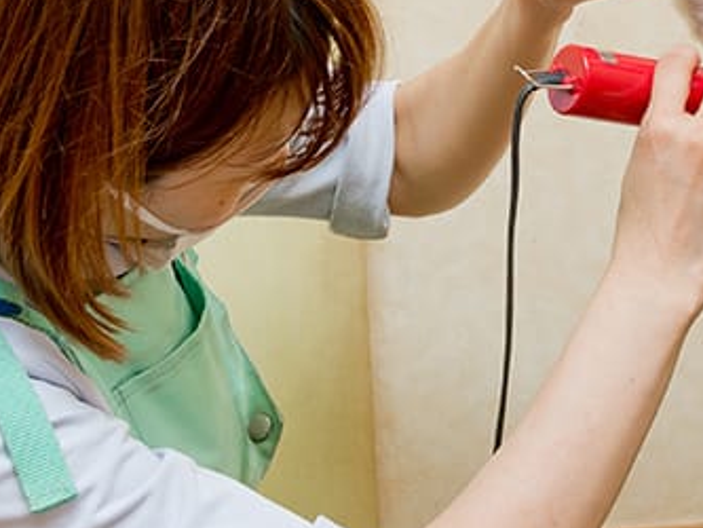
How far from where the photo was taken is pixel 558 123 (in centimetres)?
151

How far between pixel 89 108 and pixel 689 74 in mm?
365

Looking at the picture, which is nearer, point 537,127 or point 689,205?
point 689,205

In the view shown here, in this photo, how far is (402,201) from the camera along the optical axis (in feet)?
3.96

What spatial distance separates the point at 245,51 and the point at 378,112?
1.63ft

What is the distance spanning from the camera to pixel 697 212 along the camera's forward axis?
783 millimetres

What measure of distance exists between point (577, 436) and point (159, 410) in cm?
40

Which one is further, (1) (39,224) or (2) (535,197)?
(2) (535,197)

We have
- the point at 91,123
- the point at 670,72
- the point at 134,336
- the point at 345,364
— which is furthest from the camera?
the point at 345,364

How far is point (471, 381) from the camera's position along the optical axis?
1.56 metres

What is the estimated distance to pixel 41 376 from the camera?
0.76m

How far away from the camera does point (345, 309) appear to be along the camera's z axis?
147cm

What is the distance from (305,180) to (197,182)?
1.33 feet

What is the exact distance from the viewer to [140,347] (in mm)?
1015

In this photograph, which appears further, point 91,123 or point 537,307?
point 537,307

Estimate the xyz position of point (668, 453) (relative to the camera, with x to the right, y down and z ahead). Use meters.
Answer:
(0.37, 0.22, 1.57)

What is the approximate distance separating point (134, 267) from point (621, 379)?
0.30 metres

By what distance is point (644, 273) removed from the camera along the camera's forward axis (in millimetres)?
777

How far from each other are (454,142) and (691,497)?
0.66 m

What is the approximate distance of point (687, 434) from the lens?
61.9 inches

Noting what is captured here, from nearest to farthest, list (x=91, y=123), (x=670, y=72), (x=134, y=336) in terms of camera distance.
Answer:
(x=91, y=123) < (x=670, y=72) < (x=134, y=336)

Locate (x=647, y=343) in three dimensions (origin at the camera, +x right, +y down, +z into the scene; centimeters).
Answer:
(16, 4, 75)

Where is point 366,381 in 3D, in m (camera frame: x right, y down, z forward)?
(0.02, 0.12, 1.48)
